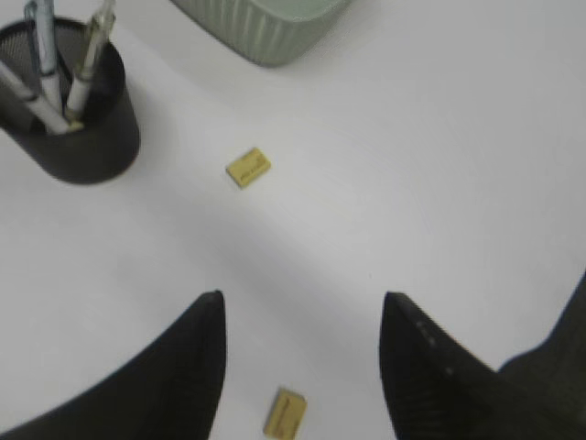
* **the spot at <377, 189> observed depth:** 39.7 cm
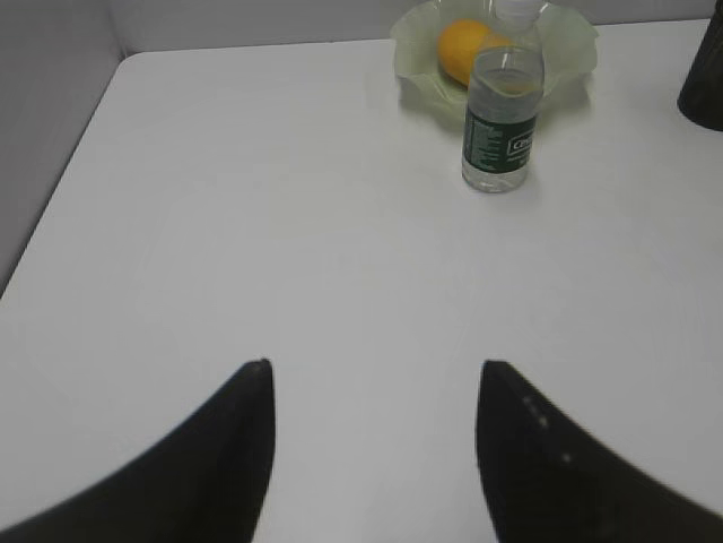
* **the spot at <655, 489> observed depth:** 7.3 cm
